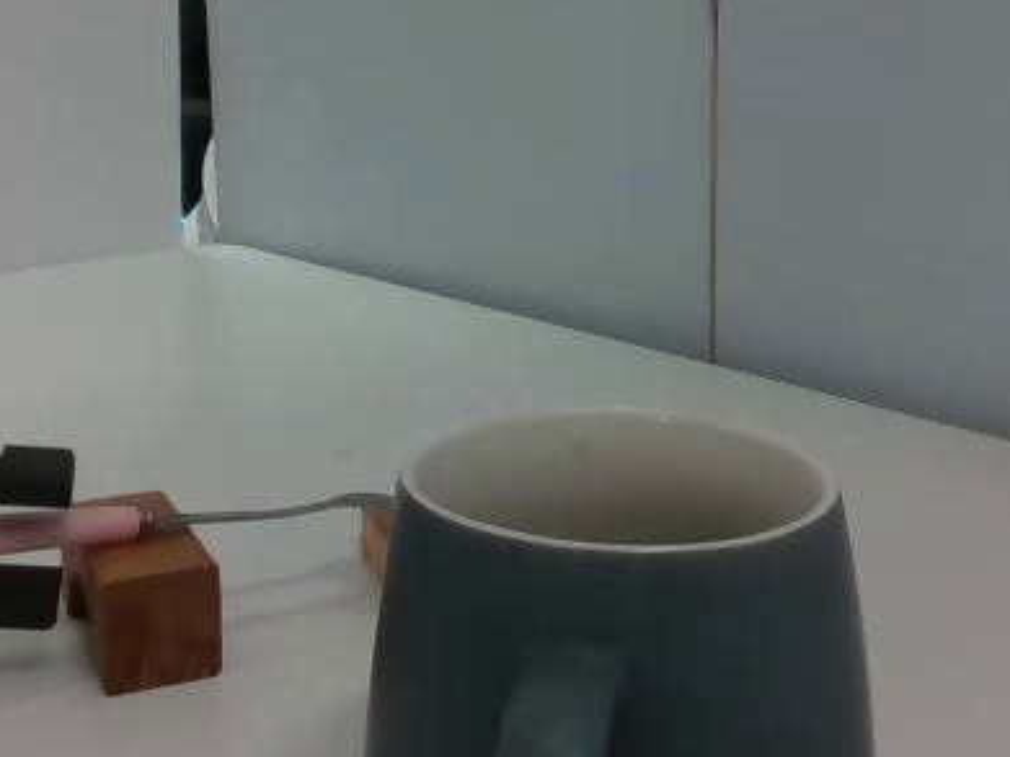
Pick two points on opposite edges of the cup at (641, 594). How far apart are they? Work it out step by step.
Real size ≈ 8.4 cm
Edges: (383, 594), (856, 594)
Size in pixels = 856 - 383 = 473 px
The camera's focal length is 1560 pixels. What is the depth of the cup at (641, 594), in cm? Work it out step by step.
Depth = focal length * real size / size in pixels = 1560 * 8.4 / 473 = 27.7 cm
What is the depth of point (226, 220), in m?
1.027
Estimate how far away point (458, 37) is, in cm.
82.9
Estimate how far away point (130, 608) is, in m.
0.389
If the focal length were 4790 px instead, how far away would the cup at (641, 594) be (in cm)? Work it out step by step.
Depth = focal length * real size / size in pixels = 4790 * 8.4 / 473 = 85.1 cm
